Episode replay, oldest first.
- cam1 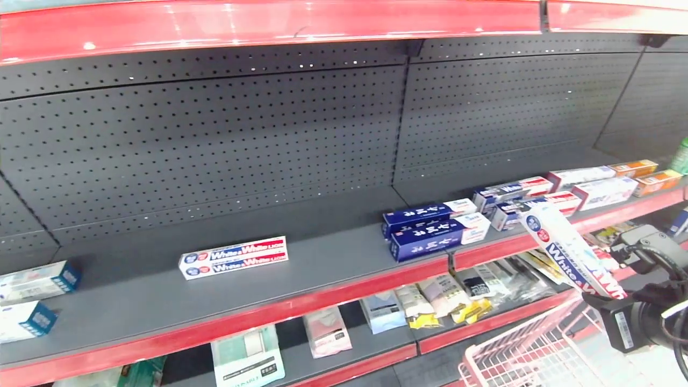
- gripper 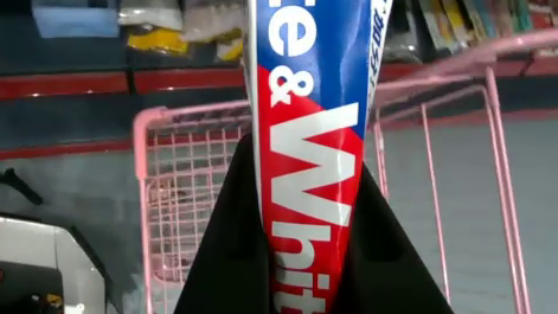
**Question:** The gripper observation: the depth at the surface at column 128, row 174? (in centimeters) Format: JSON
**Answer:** {"result_cm": 105.7}

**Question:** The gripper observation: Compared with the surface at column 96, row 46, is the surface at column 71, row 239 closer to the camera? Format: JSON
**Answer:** {"result": false}

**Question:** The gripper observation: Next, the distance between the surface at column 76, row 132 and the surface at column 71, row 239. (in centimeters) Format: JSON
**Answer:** {"result_cm": 29.7}

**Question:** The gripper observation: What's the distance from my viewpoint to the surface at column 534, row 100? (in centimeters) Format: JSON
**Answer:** {"result_cm": 144.3}

